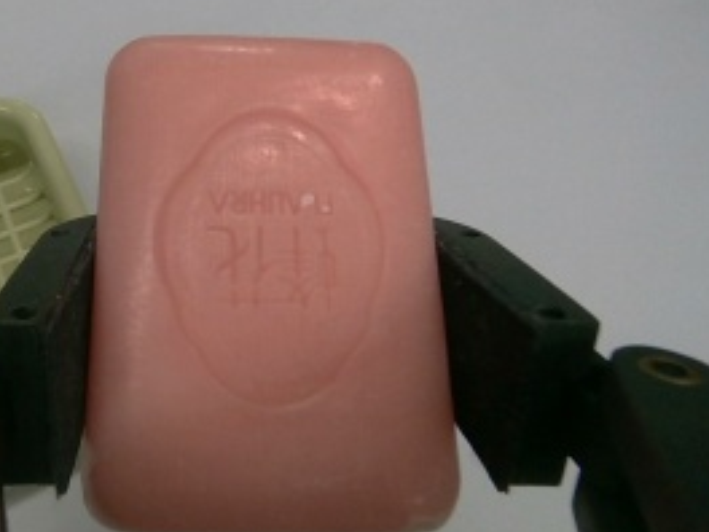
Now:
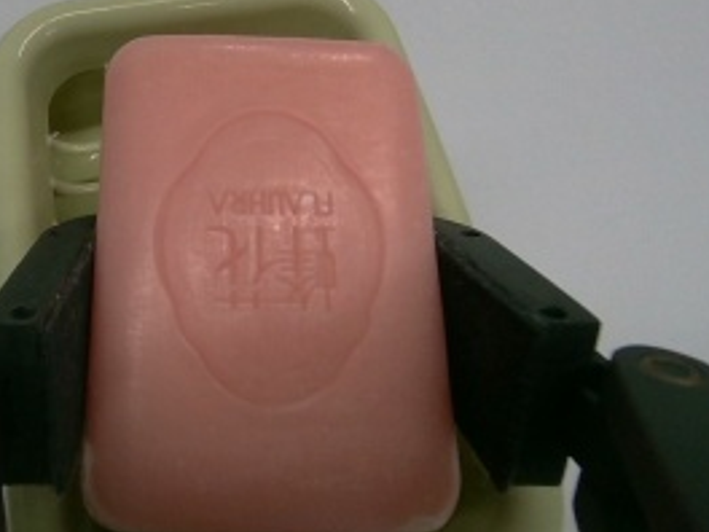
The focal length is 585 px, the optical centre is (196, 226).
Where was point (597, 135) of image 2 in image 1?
hidden
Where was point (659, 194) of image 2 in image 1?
hidden
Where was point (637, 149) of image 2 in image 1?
hidden
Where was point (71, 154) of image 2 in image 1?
out of view
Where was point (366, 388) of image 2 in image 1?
moved
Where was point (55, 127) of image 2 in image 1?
out of view
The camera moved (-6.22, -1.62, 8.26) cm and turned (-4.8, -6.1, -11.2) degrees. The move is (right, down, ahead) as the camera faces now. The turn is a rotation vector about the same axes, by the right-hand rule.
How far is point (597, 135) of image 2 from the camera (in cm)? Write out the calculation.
Match in image 1: hidden, so can't triangulate
Estimated depth: about 14.9 cm
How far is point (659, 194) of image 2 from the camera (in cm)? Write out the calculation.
Match in image 1: hidden, so can't triangulate
Estimated depth: about 14.3 cm
